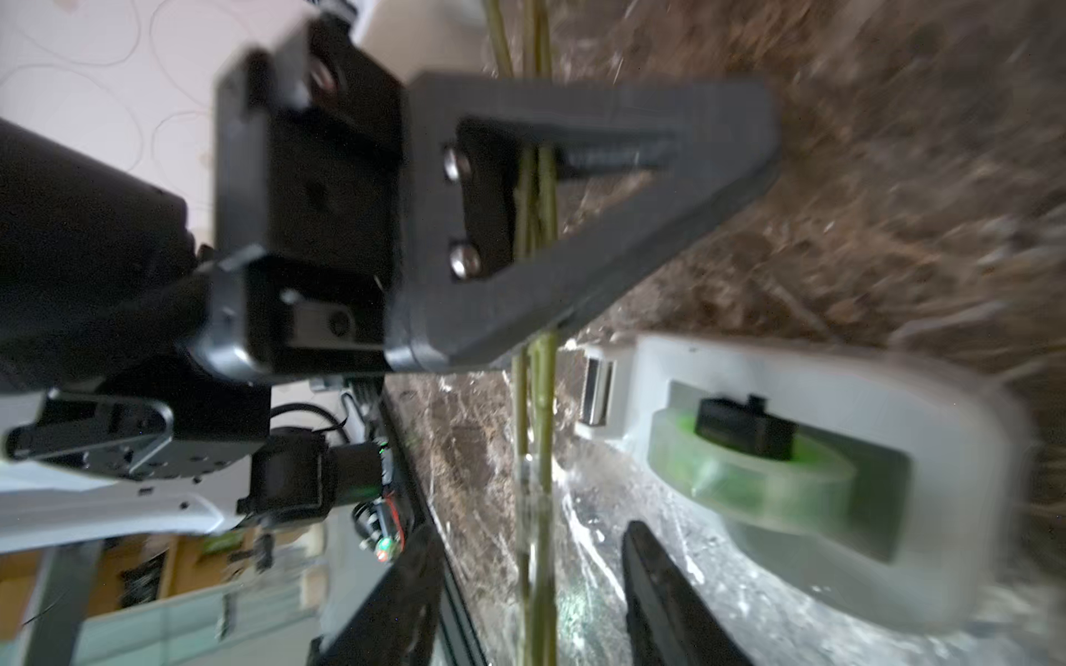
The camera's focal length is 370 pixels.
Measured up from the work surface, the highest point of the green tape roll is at 59 mm.
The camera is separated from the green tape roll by 86 mm.
